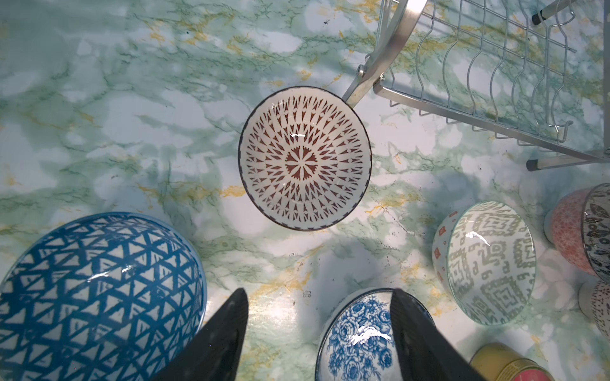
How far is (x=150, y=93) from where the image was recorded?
20.9 centimetres

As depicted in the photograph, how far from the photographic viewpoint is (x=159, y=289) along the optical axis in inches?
7.39

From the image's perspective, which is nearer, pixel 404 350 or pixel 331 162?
pixel 404 350

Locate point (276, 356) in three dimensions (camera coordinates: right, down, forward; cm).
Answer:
(-3.9, 16.9, 21.7)

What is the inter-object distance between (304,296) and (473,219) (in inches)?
8.93

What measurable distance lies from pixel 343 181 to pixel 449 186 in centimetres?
16.8

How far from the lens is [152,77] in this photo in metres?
0.210

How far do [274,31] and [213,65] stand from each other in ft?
0.257

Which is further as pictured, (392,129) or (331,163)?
(392,129)

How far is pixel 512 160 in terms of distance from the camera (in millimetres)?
318

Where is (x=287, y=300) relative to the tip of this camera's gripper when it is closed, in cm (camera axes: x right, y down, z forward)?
(-2.9, 6.9, 12.9)

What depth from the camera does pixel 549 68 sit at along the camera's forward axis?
35.4cm

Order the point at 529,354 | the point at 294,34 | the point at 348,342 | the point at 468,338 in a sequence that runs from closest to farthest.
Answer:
the point at 348,342 → the point at 294,34 → the point at 468,338 → the point at 529,354

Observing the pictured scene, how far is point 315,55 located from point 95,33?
21.6 centimetres

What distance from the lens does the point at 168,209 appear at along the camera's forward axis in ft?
0.671

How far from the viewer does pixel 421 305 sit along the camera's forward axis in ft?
0.648

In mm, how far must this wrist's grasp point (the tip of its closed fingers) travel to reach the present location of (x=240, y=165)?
110

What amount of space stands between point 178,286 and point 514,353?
1.290ft

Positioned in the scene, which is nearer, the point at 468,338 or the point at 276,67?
the point at 276,67

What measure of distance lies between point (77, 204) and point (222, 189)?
0.394 ft

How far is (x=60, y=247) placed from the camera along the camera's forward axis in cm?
14.6

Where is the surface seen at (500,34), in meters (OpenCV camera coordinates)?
(0.289, -0.210, 0.331)

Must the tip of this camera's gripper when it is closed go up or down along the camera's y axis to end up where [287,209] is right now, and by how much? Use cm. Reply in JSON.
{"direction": "up", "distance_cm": 2.4}

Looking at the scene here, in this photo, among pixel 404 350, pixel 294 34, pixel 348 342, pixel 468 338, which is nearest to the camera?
pixel 404 350

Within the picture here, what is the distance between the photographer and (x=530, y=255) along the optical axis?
247 millimetres

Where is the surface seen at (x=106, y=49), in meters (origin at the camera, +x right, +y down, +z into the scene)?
(-0.199, -0.115, 0.203)

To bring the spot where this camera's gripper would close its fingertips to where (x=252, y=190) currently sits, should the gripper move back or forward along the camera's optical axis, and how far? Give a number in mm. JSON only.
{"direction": "forward", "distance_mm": 78}
